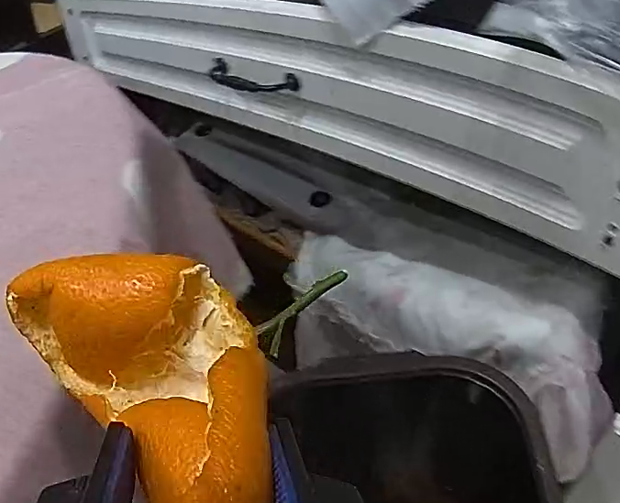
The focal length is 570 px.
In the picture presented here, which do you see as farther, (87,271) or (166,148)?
(166,148)

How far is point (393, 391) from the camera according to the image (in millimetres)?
388

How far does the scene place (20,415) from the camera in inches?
6.62

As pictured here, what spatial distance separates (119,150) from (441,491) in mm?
379

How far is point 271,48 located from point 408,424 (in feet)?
1.161

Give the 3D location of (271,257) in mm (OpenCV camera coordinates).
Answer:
(-48, 8, 717)

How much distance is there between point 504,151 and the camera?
1.330 ft

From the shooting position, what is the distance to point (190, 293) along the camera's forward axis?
0.428 ft

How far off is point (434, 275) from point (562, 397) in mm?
173

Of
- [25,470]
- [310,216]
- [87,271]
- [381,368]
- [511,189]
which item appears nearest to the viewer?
[87,271]

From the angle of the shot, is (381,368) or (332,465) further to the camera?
(332,465)

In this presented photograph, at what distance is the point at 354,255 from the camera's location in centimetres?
61.2

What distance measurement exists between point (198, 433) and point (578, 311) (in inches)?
17.52

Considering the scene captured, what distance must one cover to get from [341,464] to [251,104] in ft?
1.187

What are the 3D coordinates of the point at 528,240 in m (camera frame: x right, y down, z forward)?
(0.228, -0.014, 0.553)

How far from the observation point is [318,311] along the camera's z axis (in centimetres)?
63.5

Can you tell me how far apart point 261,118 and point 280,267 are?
0.213 metres

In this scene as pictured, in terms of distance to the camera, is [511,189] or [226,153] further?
[226,153]

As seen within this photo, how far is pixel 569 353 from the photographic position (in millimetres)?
450

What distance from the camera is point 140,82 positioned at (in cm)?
68.4

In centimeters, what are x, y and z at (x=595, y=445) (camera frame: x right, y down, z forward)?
(28.8, 17.8, 47.8)

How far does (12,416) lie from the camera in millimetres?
168

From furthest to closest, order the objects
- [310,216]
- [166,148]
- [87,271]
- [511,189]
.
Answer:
[310,216] → [511,189] → [166,148] → [87,271]
